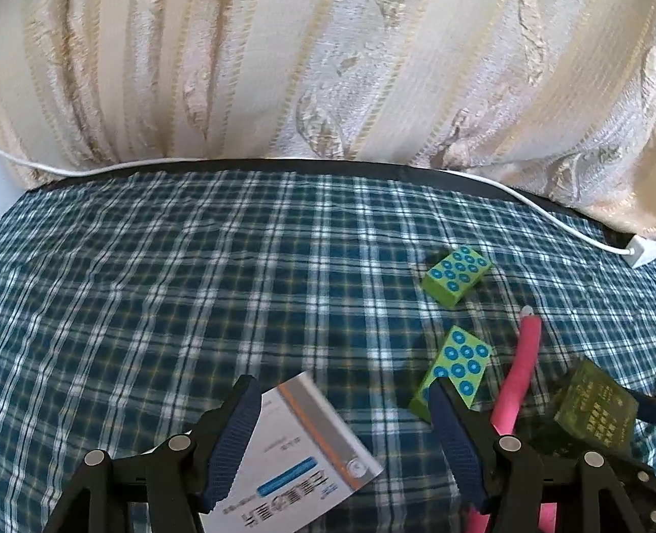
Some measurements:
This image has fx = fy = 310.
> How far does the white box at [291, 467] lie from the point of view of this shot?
4.4 in
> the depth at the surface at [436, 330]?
7.7 in
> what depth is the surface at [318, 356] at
7.0 in
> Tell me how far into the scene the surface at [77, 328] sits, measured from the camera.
6.7 in
